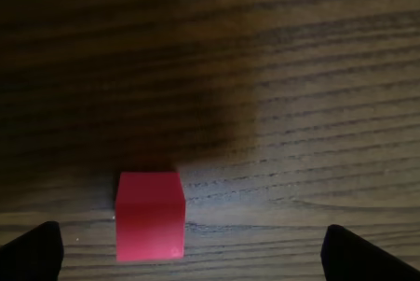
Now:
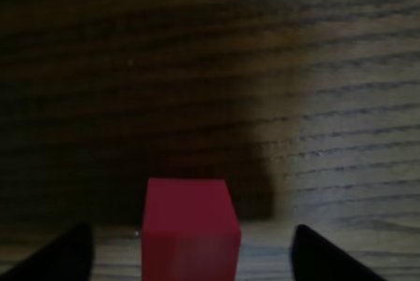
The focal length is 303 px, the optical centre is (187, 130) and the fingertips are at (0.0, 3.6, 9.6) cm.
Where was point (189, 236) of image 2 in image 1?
[149, 204]
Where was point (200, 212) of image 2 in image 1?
[159, 191]
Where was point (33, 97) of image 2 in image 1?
[35, 113]
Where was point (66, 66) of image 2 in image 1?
[60, 91]
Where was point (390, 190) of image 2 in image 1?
[303, 177]
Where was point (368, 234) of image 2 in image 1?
[291, 212]
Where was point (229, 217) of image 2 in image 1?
[179, 193]
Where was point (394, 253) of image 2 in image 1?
[314, 227]
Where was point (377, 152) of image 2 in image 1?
[289, 148]
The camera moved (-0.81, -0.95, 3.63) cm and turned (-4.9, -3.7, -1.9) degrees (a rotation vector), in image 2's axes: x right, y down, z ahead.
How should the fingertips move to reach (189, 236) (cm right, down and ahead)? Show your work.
Same point in image 1: (149, 204)
Lens distortion: small
With the camera's turn undone = (149, 204) rotated by (4.9, 3.7, 1.9) degrees = (167, 176)
Parallax in y = 176 - 236 = -60 px
Pixels from centre = 176 - 130 = 46 px
Depth = (focal length × move down - pixels from centre × move ahead) / parallax = (303 × (-0.95) - 46 × 3.63) / (-60) = (-287.85 - 166.98) / (-60) = -454.83 / (-60) = 7.6 cm
Right of the camera = (x - centre x) × depth / focal length = (189 - 187) × 7.6 / 303 = 0.1 cm
Down from the camera = (y - centre y) × depth / focal length = (236 - 130) × 7.6 / 303 = 2.7 cm
Offset = (right, down, depth) - fingertips = (0.1, 2.7, 7.6) - (0.0, 3.6, 9.6) = (0.1, -0.9, -2.0) cm
Between the fingers? maybe
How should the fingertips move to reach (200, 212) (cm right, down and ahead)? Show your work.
Same point in image 1: (159, 191)
Lens distortion: small
With the camera's turn undone = (159, 191) rotated by (4.9, 3.7, 1.9) degrees = (177, 164)
Parallax in y = 164 - 212 = -48 px
Pixels from centre = 164 - 130 = 34 px
Depth = (focal length × move down - pixels from centre × move ahead) / parallax = (303 × (-0.95) - 34 × 3.63) / (-48) = (-287.85 - 123.42) / (-48) = -411.27 / (-48) = 8.6 cm
Right of the camera = (x - centre x) × depth / focal length = (200 - 187) × 8.6 / 303 = 0.4 cm
Down from the camera = (y - centre y) × depth / focal length = (212 - 130) × 8.6 / 303 = 2.3 cm
Offset = (right, down, depth) - fingertips = (0.4, 2.3, 8.6) - (0.0, 3.6, 9.6) = (0.4, -1.3, -1.0) cm
Between the fingers? maybe
